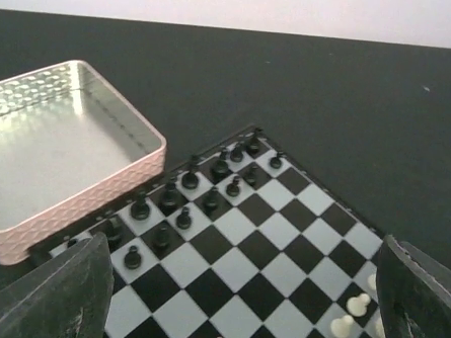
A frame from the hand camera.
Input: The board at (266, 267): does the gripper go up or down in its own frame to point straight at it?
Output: It's down.
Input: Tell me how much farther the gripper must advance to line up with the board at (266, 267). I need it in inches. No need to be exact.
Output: It's 8 inches.
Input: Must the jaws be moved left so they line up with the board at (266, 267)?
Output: No.
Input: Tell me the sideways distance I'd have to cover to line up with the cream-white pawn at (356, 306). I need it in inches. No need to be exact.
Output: Looks like 4 inches right.
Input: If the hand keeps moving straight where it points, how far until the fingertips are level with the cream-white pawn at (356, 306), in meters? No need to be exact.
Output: The cream-white pawn at (356, 306) is 0.17 meters ahead.
